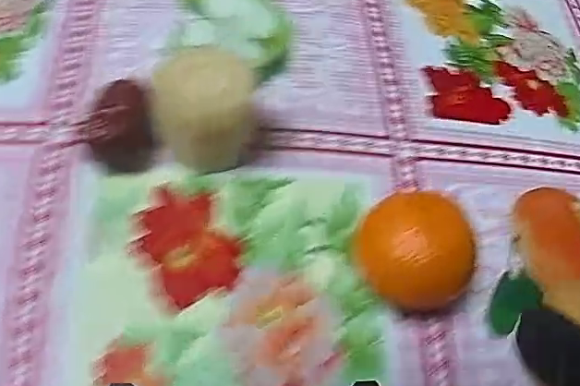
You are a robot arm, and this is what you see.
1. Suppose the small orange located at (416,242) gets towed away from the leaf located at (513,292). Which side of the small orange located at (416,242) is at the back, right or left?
right
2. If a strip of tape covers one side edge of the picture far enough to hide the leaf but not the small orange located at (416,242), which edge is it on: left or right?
right
